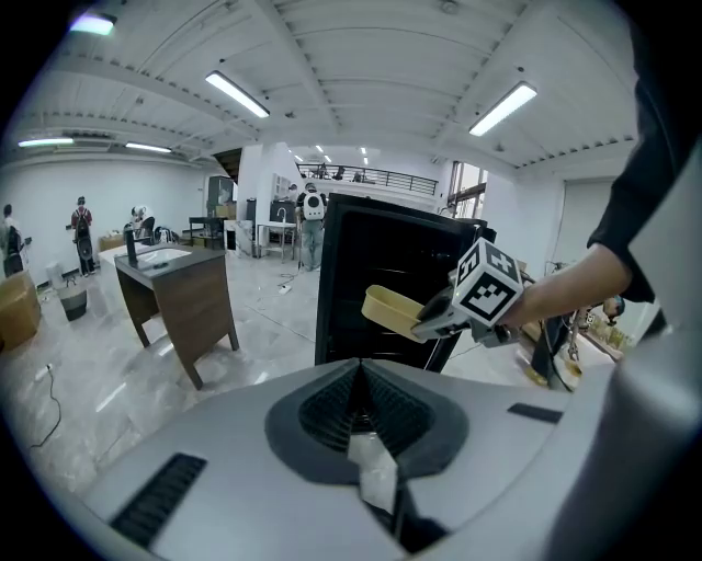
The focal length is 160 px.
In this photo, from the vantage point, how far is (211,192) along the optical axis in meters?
3.291

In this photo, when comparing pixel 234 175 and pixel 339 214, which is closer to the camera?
pixel 339 214

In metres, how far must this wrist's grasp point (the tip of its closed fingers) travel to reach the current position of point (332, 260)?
0.282

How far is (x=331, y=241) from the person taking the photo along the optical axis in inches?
13.99

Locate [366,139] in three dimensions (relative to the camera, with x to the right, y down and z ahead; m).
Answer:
(0.269, -2.783, 2.705)

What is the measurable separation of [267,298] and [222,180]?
410.2 centimetres

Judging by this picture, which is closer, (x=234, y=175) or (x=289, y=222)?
(x=289, y=222)

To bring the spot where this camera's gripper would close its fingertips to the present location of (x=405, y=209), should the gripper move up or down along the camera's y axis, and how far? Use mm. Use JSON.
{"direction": "up", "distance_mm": 207}

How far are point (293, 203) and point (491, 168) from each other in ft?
14.089

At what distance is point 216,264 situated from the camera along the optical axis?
0.801 metres

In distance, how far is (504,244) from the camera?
2.764 metres

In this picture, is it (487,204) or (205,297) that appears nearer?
(205,297)

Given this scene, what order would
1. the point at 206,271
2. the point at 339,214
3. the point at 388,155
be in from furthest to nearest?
the point at 388,155
the point at 206,271
the point at 339,214

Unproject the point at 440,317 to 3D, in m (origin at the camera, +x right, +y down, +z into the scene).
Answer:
(0.143, 0.062, 0.250)

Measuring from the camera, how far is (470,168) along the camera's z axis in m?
4.309

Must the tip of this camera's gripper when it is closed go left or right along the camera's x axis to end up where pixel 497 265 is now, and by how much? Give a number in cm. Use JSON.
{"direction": "right", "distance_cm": 16.2}

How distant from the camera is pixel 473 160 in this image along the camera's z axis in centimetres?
240.5

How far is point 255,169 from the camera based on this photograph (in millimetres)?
3172

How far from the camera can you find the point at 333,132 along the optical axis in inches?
101.35

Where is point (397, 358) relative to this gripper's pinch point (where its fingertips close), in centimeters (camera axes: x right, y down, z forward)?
(14.8, 22.7, 43.0)

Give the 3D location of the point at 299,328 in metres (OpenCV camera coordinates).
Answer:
(-0.497, 0.455, 1.468)

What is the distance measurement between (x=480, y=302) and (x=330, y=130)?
3.902 m

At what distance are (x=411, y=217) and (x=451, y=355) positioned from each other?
1.563 m

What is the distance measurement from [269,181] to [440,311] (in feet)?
13.638

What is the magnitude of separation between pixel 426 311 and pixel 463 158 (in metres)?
3.799

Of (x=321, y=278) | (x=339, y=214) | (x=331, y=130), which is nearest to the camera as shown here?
(x=339, y=214)

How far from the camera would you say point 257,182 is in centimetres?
307.8
